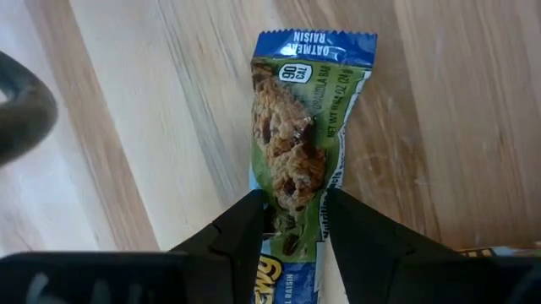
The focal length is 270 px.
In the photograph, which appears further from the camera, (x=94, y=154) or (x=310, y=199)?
(x=94, y=154)

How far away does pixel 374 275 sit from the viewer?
0.068 meters

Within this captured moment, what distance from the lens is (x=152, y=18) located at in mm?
119

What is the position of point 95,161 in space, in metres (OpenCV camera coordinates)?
(-0.094, 0.004, 0.144)

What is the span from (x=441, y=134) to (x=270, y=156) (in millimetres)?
62

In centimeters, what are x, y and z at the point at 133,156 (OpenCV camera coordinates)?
(-7.0, 0.1, 13.7)

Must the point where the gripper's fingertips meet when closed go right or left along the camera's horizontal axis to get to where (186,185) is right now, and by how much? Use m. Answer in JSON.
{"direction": "left", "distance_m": 0.052}

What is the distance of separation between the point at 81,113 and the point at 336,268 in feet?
0.482

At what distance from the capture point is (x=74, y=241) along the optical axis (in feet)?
0.528

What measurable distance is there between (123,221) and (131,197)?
1.6 cm

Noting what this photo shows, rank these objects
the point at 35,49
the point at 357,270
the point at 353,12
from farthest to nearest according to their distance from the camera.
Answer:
the point at 35,49 → the point at 353,12 → the point at 357,270

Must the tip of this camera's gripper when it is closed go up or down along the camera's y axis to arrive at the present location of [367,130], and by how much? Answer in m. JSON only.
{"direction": "up", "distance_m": 0.028}

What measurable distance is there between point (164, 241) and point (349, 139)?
107 millimetres

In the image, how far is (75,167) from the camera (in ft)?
0.489

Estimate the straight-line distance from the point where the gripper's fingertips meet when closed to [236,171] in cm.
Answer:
3.2

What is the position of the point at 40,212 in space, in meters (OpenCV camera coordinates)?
(-0.141, 0.035, 0.164)

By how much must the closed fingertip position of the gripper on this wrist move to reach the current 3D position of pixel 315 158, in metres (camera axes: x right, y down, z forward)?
(0.005, -0.018, -0.013)

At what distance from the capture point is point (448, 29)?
0.090m

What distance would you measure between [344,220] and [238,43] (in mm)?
79

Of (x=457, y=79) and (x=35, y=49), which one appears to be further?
(x=35, y=49)

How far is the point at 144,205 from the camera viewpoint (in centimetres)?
14.1

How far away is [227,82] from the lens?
11.5cm

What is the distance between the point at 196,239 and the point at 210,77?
0.074 m

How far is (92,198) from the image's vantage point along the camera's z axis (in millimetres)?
150

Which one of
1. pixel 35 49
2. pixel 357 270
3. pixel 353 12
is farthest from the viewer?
pixel 35 49

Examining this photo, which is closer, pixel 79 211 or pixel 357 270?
pixel 357 270

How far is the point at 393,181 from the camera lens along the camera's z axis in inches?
4.14
